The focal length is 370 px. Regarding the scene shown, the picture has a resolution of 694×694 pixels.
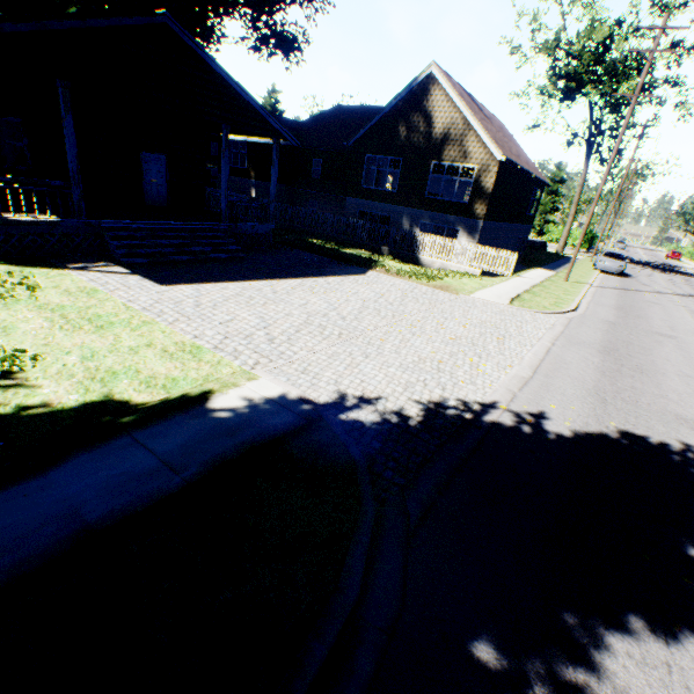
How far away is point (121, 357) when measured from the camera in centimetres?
616

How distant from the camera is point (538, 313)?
13.1 metres

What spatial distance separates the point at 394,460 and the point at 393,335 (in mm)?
4586

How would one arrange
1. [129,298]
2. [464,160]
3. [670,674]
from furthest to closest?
[464,160], [129,298], [670,674]

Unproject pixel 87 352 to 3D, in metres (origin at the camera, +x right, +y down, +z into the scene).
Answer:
(-4.26, 0.10, 6.15)

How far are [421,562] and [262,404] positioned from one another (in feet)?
9.53

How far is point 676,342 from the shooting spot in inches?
486

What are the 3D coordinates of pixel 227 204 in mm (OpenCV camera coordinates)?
(-4642, -5560, 14607)

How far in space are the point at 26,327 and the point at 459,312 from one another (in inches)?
416

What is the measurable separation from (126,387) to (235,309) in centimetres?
395

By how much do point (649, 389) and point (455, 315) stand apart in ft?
16.4

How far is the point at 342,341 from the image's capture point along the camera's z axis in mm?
8129

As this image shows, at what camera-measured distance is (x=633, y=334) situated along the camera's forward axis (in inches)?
490

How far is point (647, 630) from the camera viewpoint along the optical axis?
3.11 m

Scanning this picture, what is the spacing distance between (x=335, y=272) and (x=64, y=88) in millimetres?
9161

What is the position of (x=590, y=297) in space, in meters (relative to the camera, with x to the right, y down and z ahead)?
(11.97, -2.44, 18.09)

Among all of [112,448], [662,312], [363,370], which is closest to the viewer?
[112,448]

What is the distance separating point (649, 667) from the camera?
284cm

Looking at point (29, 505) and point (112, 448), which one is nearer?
point (29, 505)

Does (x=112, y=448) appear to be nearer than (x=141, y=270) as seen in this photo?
Yes

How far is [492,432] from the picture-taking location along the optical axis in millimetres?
5599

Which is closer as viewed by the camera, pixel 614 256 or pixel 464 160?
pixel 464 160

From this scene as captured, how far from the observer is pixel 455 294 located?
14.1 meters
